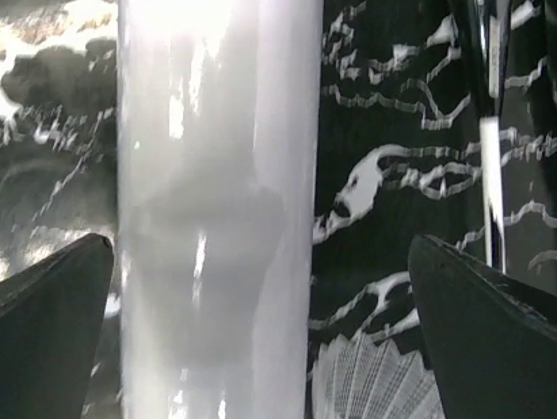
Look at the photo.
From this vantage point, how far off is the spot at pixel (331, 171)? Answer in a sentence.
Relative to the camera, the spot at pixel (331, 171) sits at a depth of 216 millimetres.

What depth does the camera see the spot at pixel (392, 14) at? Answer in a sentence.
The estimated depth of the spot at pixel (392, 14) from the camera is 206 millimetres.

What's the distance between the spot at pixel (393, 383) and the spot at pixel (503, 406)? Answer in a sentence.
The straight-line distance between the spot at pixel (393, 383) and the spot at pixel (503, 406) is 151 millimetres.

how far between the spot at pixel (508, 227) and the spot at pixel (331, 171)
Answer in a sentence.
The distance separating the spot at pixel (508, 227) and the spot at pixel (331, 171) is roughly 82 millimetres.

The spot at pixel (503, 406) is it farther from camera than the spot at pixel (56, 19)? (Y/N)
N

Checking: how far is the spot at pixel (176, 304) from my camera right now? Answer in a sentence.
The camera is separated from the spot at pixel (176, 304) by 172 millimetres.

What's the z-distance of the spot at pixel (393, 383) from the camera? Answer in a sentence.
From the lens, the spot at pixel (393, 383) is about 239 millimetres away.

